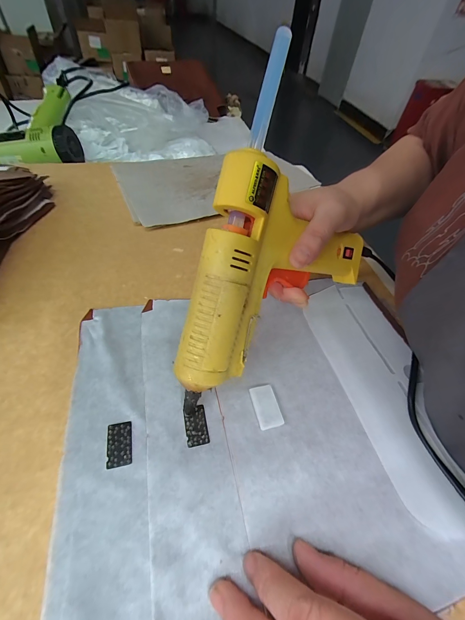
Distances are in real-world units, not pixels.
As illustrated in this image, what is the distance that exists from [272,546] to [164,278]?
24.8 cm

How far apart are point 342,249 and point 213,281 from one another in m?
0.135

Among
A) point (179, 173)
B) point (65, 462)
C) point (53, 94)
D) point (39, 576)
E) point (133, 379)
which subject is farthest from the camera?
point (53, 94)

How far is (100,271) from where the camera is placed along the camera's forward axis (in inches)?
11.95

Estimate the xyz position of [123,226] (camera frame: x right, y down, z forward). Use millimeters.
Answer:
(-143, -110, 356)

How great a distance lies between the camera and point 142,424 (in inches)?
7.89

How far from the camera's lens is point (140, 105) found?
22.70 inches

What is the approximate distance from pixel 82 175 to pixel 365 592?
553 millimetres

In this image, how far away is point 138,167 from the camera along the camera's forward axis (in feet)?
1.485

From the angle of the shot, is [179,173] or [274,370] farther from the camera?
[179,173]

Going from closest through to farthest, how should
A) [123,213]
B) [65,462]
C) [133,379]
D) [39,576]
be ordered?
1. [39,576]
2. [65,462]
3. [133,379]
4. [123,213]

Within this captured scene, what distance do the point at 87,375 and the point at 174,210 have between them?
248mm

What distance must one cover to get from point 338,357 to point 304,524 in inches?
5.02

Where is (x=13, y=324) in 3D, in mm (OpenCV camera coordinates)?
(-204, 13, 253)

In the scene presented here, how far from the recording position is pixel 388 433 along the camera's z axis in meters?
0.209

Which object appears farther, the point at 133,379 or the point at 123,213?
the point at 123,213

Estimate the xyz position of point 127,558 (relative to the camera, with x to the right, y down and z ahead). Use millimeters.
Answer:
(-60, 142, 155)

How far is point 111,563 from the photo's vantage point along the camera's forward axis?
0.500 ft

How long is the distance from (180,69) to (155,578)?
1.170m

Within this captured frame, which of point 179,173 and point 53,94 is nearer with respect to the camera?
point 179,173

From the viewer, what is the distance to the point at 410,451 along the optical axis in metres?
0.202

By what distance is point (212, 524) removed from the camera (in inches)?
6.54

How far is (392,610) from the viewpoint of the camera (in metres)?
0.130
